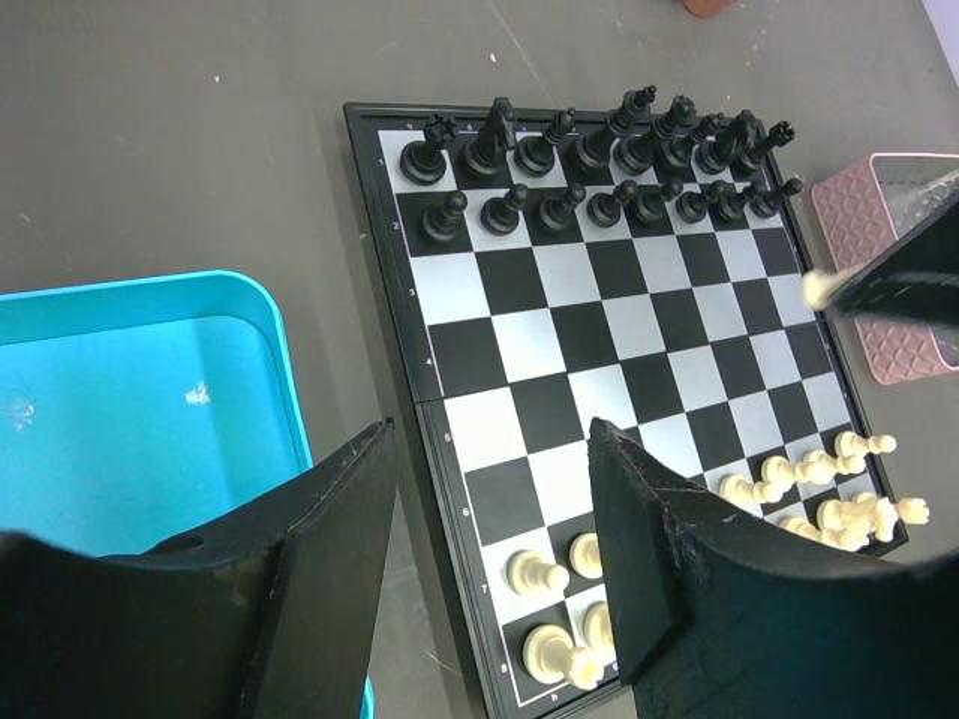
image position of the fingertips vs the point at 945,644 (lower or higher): higher
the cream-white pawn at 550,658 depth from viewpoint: 252 mm
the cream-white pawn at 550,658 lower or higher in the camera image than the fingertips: lower
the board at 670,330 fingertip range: 228 mm
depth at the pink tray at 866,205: 425 mm
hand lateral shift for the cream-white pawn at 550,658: 27 mm to the right
